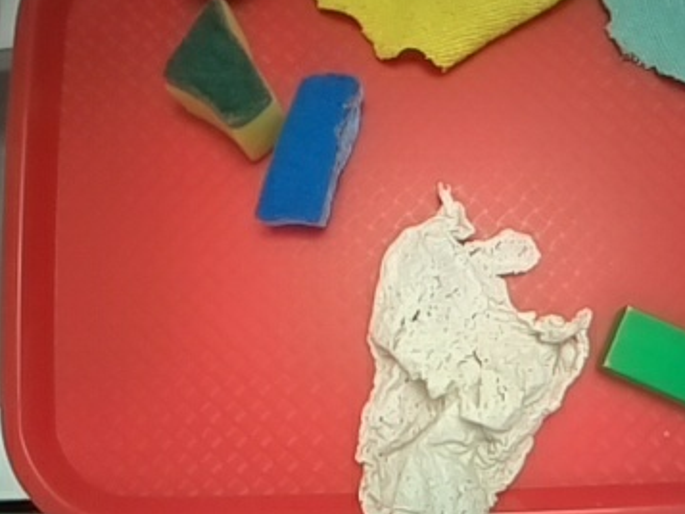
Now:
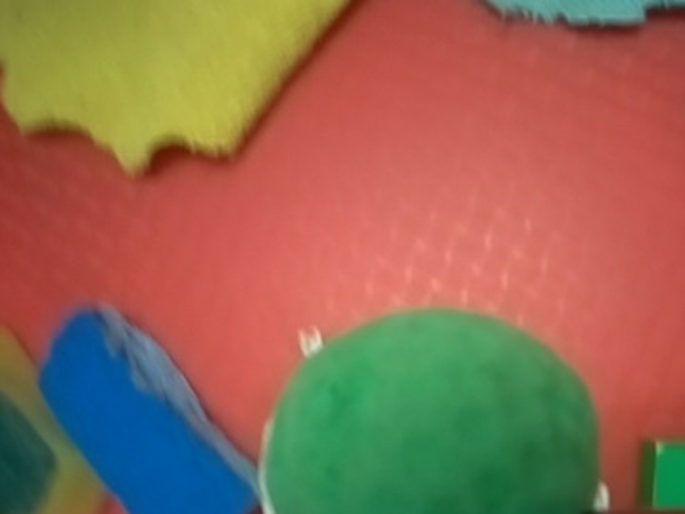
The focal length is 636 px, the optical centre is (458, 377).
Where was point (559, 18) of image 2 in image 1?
[653, 68]
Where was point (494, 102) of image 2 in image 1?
[600, 100]
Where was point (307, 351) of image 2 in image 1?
[441, 195]
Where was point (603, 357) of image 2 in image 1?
[613, 260]
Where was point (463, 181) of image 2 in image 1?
[568, 136]
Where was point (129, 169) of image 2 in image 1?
[380, 56]
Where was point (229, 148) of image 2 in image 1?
[445, 69]
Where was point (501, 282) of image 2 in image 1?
[571, 199]
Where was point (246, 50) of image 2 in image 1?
[476, 18]
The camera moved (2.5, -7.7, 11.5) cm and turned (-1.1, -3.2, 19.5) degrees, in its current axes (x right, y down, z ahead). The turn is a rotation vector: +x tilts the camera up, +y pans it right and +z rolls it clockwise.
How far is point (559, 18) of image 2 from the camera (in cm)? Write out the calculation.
Match in image 1: (653, 68)
Lens distortion: too large to triangulate
Estimated depth ≈ 17.7 cm
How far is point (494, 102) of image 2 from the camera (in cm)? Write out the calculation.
Match in image 1: (600, 100)
Lens distortion: small
Corrected for the turn = (600, 100) rotated by (1.1, 3.2, -19.5) degrees = (533, 44)
Parallax in y = 44 − 102 = -58 px
Pixels from centre = 44 − 377 = -333 px
Depth = (focal length × move down − pixels from centre × move ahead) / parallax = (636 × (-7.7) − (-333) × 11.5) / (-58) = (-4897.2 − (-3829.5)) / (-58) = -1067.7 / (-58) = 18.4 cm
